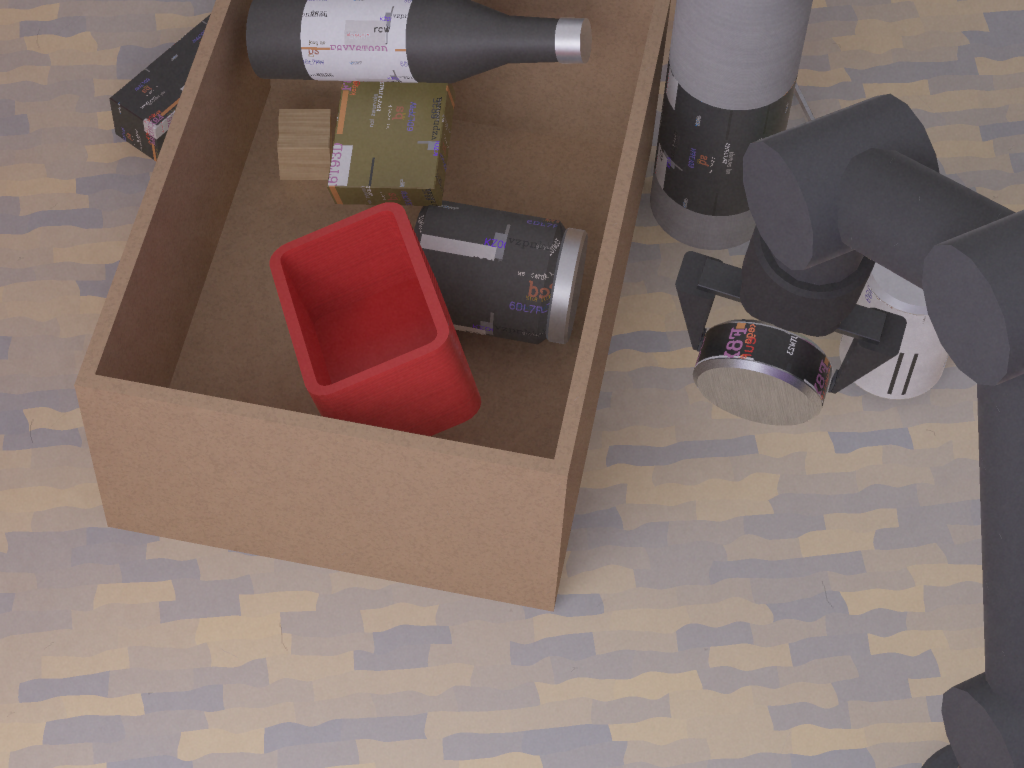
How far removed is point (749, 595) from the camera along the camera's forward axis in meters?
1.47

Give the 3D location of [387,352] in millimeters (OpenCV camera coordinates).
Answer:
(-81, -21, 1465)

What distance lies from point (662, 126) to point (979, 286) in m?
0.55

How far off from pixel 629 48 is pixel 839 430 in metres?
0.31

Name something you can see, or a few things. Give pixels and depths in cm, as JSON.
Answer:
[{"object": "bin", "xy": [372, 322], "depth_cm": 148.8}, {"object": "box", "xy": [391, 143], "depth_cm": 152.6}]

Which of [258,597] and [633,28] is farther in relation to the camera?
[633,28]

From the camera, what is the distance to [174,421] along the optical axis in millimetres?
1352

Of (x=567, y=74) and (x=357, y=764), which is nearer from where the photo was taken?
(x=357, y=764)

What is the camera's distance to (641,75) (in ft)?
4.89

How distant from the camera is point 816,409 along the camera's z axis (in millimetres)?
1422

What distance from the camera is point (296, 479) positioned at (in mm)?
1381

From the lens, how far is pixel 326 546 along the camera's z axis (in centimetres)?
144.5

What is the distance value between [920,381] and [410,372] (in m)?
0.38

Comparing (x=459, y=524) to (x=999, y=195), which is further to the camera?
(x=999, y=195)

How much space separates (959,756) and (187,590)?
50.7cm

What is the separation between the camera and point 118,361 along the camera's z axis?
1.39 m

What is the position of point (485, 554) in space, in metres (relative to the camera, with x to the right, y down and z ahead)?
(-0.017, 0.107, 1.412)

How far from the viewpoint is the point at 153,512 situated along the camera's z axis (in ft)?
4.77
